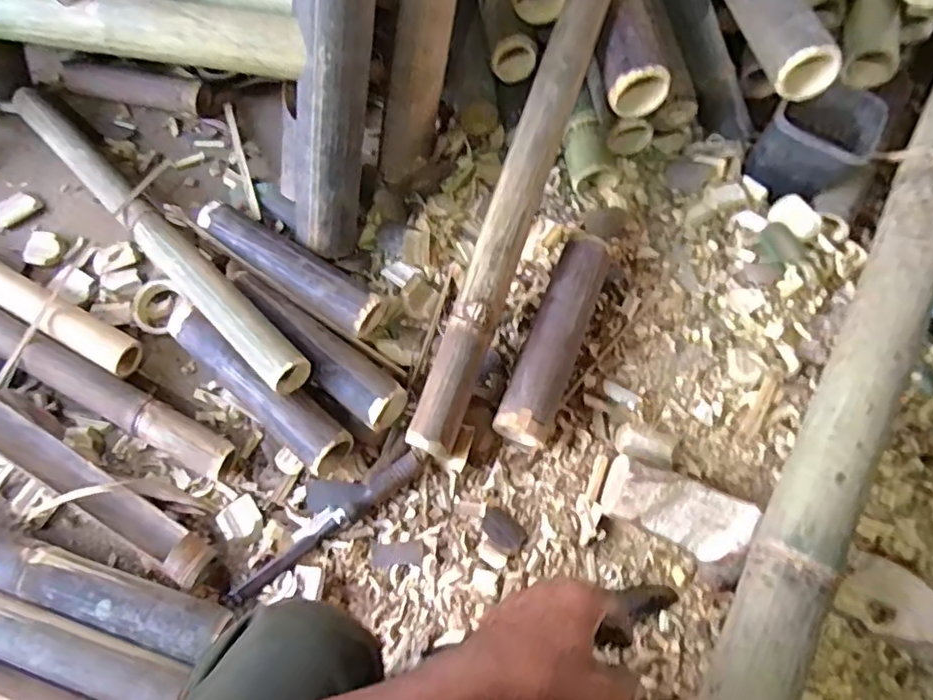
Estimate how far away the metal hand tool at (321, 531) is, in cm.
65.7
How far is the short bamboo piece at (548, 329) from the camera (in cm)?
71.3
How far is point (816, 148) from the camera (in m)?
0.717
